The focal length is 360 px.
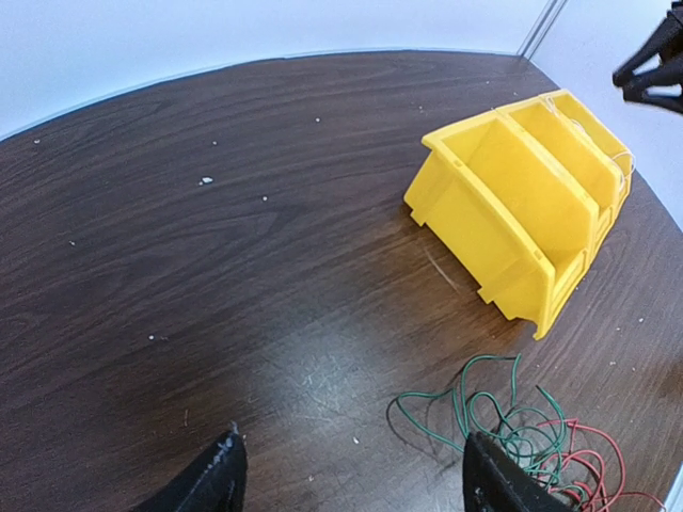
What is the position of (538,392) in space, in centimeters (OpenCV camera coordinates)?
(15.9, 10.6, 26.4)

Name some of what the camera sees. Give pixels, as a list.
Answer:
- cables [520, 446]

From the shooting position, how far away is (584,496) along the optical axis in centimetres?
22.0

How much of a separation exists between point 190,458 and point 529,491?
199 mm

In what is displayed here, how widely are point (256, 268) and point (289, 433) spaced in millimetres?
120

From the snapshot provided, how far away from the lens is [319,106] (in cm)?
36.9

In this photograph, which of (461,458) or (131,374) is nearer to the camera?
(131,374)

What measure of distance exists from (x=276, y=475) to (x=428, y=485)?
0.335ft

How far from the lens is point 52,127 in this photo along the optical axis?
27.4 cm

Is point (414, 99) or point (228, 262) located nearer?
point (228, 262)

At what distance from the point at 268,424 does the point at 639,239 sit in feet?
1.831

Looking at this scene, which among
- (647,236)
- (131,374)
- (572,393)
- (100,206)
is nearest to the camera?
(131,374)

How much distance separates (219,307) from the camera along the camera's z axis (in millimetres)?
238

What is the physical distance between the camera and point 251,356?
0.227 meters

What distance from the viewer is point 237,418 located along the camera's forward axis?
0.206 meters

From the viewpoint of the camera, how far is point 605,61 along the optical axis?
0.550 metres

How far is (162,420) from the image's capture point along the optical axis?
0.628 ft

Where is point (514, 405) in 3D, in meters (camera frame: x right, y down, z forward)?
(0.131, 0.111, 0.253)
